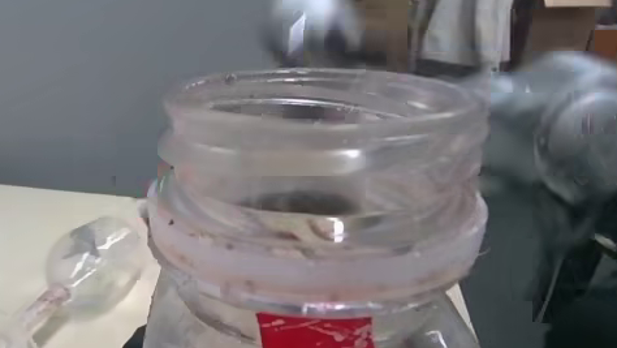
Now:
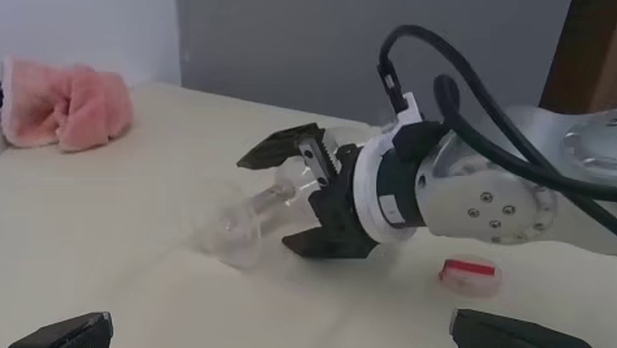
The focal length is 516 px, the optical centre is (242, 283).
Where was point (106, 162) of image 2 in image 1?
out of view
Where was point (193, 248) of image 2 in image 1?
out of view
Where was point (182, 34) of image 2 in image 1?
out of view
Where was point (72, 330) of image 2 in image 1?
on the gripper
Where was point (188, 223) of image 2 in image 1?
out of view
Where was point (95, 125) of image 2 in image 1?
out of view
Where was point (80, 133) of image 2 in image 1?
out of view
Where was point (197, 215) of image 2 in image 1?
out of view
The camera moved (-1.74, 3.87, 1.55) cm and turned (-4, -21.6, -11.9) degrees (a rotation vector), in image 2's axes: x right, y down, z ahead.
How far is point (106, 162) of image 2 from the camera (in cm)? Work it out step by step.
In image 1: out of view, so can't triangulate
Depth ≈ 54.3 cm
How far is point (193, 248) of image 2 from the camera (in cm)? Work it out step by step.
In image 1: out of view, so can't triangulate
Depth ≈ 39.4 cm
